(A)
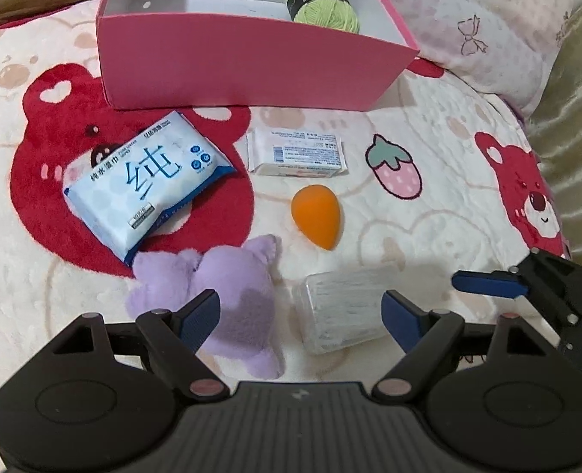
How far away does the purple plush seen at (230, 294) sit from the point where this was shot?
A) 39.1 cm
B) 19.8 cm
B)
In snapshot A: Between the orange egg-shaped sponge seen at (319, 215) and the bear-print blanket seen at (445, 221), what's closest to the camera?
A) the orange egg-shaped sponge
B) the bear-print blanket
A)
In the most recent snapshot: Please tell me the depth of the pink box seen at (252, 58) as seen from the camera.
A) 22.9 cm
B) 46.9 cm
A)
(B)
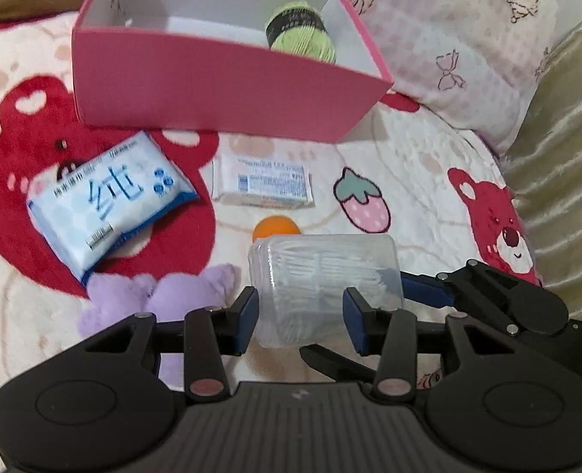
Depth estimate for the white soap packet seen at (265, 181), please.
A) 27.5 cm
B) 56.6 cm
A)
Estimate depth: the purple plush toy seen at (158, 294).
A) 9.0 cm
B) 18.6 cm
B)
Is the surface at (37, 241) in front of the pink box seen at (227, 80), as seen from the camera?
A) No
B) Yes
B)
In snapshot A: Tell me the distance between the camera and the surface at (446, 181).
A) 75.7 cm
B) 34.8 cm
B)
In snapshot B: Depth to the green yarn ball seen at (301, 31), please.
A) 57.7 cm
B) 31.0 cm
B)
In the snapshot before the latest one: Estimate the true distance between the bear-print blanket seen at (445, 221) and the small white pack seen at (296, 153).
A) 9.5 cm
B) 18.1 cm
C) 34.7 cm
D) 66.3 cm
B)
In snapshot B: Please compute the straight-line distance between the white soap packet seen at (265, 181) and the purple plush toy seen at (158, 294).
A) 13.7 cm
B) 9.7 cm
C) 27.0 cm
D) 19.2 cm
A)
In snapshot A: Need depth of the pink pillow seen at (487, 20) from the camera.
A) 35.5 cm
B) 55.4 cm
A)
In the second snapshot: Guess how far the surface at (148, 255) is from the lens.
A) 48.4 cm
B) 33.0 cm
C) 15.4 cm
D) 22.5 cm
D)
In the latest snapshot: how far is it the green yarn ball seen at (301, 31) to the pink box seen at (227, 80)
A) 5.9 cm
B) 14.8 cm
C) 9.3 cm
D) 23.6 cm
B)
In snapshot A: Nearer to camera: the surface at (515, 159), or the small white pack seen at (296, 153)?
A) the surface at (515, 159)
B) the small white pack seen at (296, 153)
B)
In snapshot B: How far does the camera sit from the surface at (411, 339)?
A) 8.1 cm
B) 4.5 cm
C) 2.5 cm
A)
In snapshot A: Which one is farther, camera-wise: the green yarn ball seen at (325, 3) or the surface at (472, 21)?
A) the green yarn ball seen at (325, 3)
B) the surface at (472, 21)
B)
